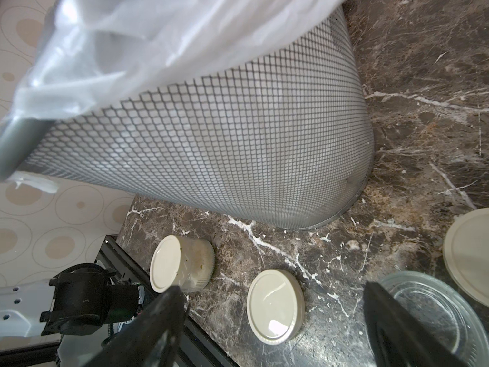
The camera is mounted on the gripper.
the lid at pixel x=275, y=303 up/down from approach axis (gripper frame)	17.5cm down.
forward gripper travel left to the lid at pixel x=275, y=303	11.5cm.
